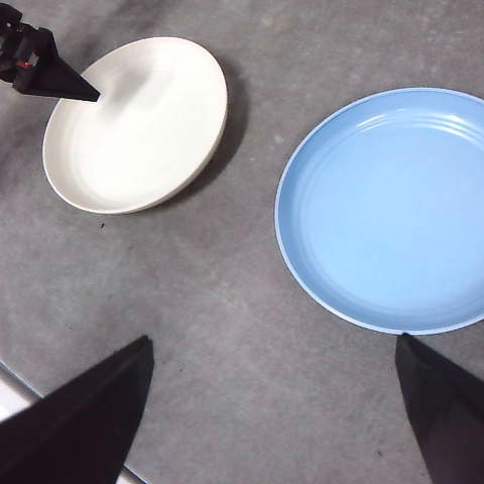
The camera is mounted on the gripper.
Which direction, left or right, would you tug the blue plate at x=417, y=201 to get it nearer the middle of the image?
Left.
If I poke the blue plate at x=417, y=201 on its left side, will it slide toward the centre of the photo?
No.
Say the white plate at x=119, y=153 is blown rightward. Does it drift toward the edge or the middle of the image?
The middle.
